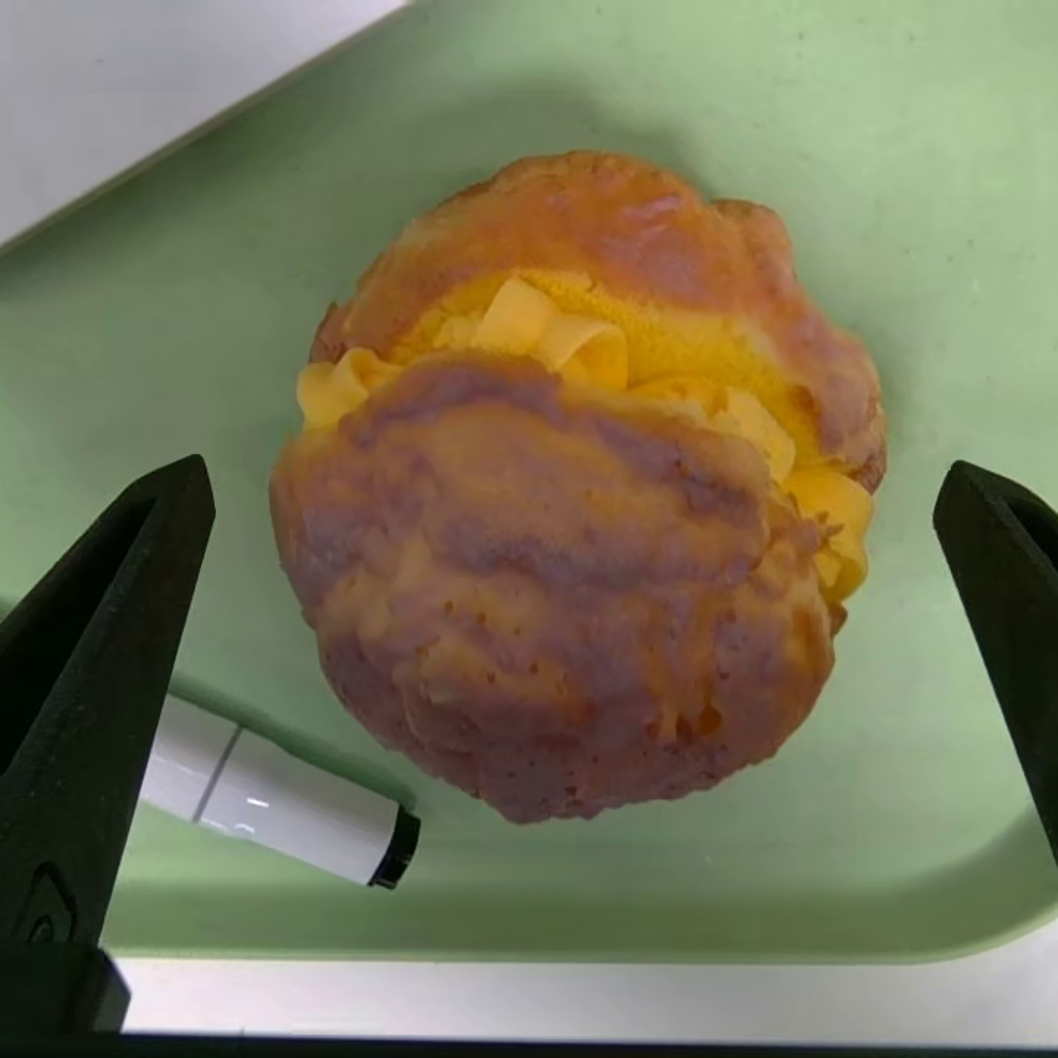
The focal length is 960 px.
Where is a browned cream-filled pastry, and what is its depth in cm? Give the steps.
Position in the image: (581, 468)
Edges: (469, 790), (686, 184)
Span in the image = sqrt((686 - 469)^2 + (790 - 184)^2) = 644 px
Physical span: about 6.6 cm
Distance = focal length * physical span / span in the image = 960 * 6.6 / 644 = 9.8 cm
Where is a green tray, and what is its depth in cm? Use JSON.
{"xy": [1032, 163], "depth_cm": 12.2}
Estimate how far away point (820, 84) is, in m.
0.120
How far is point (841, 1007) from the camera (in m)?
0.190
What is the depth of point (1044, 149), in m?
0.121
